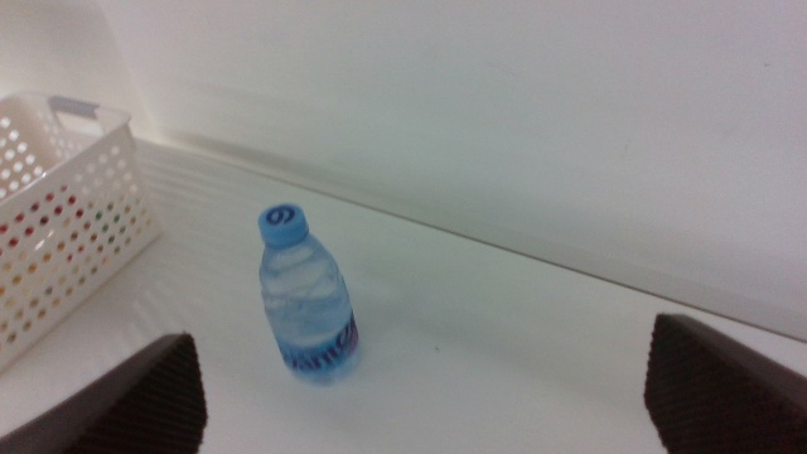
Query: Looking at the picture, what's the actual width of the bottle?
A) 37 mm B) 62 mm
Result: B
